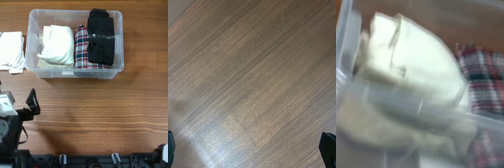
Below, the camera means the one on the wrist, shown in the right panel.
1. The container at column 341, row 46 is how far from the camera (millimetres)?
230
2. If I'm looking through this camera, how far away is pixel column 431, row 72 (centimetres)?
34.6
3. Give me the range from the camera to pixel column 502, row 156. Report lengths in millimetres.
289
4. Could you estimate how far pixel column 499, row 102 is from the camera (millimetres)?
397
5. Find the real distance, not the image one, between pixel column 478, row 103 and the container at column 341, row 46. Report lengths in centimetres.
22.1
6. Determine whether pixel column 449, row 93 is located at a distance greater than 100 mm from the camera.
yes
